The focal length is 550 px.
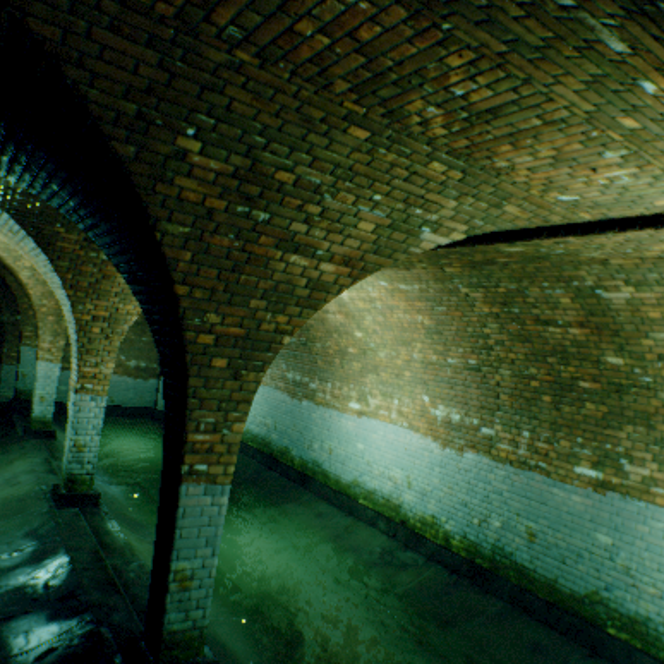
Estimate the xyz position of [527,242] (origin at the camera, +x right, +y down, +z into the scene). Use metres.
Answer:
(1.71, -0.76, 4.83)

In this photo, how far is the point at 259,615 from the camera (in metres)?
6.66

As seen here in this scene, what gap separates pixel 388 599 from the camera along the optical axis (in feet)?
24.8

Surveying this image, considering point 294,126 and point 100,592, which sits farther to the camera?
point 100,592

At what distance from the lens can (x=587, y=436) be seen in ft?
22.1

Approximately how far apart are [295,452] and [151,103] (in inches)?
409

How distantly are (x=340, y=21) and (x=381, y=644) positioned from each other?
265 inches

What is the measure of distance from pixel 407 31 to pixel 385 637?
22.4 feet

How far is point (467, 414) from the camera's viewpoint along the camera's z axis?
331 inches

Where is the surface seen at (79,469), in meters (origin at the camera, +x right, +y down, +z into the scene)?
(-4.02, 2.22, 8.72)

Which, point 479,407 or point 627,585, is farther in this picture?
point 479,407

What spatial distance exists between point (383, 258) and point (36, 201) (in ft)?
15.3

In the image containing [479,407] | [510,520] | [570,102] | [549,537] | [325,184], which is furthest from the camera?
[479,407]

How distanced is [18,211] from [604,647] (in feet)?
28.9

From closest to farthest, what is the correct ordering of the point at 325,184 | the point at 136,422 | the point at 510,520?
the point at 325,184 → the point at 510,520 → the point at 136,422

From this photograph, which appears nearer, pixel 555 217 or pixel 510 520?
pixel 555 217

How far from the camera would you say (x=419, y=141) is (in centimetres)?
329

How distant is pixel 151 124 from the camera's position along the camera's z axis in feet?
10.0

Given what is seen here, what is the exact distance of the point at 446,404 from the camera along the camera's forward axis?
878cm

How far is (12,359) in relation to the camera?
54.6ft

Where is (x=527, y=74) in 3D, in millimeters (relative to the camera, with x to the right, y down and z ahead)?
(827, -1071, 2388)

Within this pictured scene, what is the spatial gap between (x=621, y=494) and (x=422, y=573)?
329 centimetres

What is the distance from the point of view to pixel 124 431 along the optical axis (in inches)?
686
